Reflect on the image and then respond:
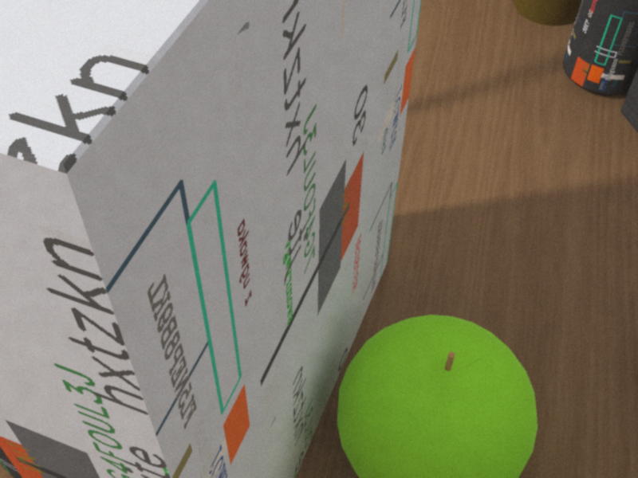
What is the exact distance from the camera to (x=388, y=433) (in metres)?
0.302

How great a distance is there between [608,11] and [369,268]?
0.758ft

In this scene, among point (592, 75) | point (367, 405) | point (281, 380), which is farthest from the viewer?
point (592, 75)

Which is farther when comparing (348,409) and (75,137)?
(348,409)

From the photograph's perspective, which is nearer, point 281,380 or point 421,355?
point 281,380

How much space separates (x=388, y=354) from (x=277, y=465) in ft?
0.201

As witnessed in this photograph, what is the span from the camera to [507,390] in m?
0.307

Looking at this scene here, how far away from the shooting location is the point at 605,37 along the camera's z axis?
19.15 inches

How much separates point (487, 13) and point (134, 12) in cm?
49.1

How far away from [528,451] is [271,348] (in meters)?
0.131

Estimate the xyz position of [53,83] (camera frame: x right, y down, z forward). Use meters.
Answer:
(-0.039, -0.023, 0.116)

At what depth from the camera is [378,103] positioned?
28.5 cm

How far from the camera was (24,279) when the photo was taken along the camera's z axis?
0.136 metres

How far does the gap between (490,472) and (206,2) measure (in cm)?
22.8

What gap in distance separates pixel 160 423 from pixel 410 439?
0.491 feet

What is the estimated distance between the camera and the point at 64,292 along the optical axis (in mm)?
134

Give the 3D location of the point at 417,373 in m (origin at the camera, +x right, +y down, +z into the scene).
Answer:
(0.038, 0.052, 0.306)

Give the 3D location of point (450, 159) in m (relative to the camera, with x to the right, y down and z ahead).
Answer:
(0.080, -0.048, 0.483)

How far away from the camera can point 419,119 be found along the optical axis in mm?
505

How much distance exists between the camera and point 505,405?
0.995 feet

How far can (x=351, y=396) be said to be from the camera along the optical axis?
319 mm

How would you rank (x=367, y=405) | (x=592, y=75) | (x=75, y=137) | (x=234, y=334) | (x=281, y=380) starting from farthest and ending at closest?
(x=592, y=75)
(x=367, y=405)
(x=281, y=380)
(x=234, y=334)
(x=75, y=137)

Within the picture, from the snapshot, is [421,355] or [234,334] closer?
[234,334]
